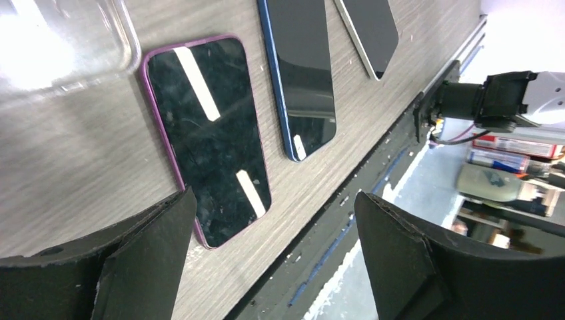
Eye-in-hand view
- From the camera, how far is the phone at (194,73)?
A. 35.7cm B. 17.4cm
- B. 17.4cm
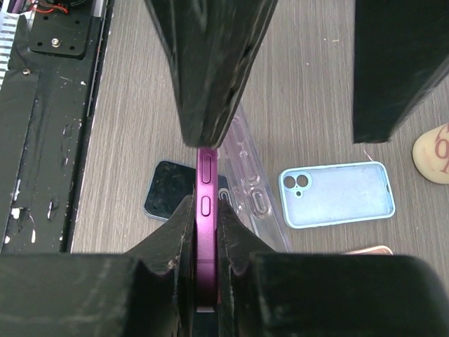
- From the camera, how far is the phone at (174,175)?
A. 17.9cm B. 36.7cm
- B. 36.7cm
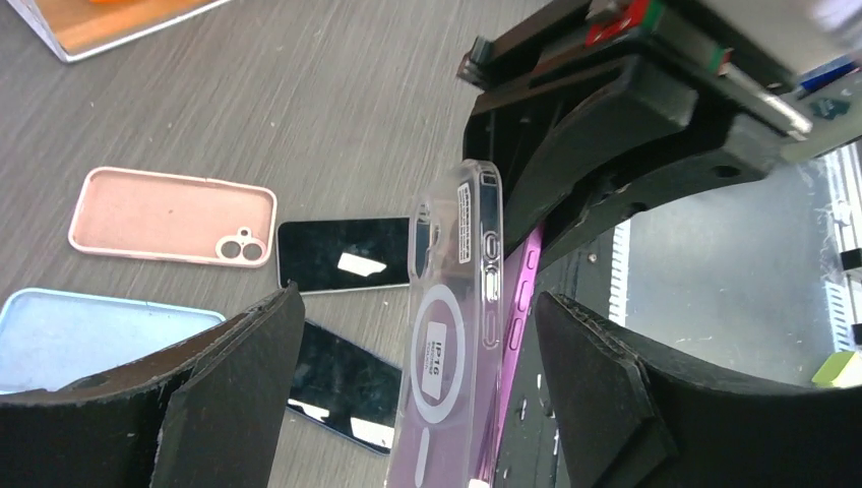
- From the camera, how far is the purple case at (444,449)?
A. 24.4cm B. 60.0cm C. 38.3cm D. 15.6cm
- D. 15.6cm
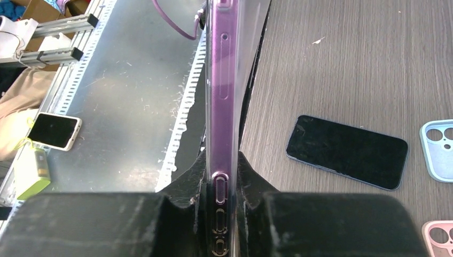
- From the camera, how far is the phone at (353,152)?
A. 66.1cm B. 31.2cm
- B. 31.2cm
